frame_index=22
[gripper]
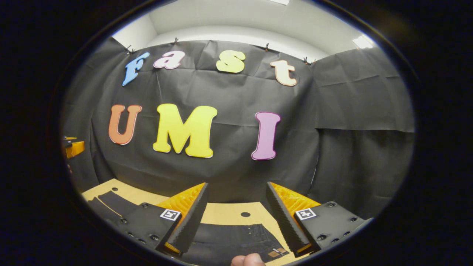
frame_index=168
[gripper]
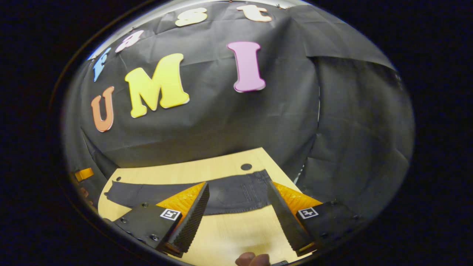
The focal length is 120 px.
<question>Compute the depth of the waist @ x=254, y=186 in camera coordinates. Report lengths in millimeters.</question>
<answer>About 387 mm</answer>
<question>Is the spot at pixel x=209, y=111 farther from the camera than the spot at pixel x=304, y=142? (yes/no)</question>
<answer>No</answer>
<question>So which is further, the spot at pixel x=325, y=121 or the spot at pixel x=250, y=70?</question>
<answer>The spot at pixel x=325, y=121</answer>
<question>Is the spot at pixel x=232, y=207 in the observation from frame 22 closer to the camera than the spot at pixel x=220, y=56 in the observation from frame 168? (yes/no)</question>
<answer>No</answer>
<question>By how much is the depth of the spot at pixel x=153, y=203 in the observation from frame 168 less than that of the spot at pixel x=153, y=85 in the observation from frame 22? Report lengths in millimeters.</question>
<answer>333 mm</answer>
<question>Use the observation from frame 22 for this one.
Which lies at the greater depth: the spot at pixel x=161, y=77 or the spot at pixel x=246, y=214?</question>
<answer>The spot at pixel x=161, y=77</answer>
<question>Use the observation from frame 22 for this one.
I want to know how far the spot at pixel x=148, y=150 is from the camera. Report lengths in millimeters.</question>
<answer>About 586 mm</answer>
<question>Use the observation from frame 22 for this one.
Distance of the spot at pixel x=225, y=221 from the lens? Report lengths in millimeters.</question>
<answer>About 447 mm</answer>
